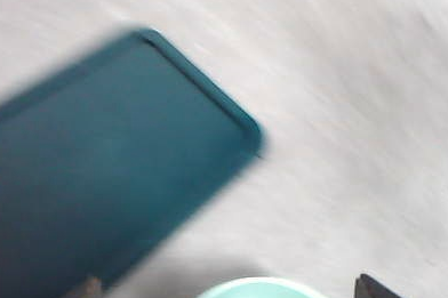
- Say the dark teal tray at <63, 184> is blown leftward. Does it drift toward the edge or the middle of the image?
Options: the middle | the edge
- the edge
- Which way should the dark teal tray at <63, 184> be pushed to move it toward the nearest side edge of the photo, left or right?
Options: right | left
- left
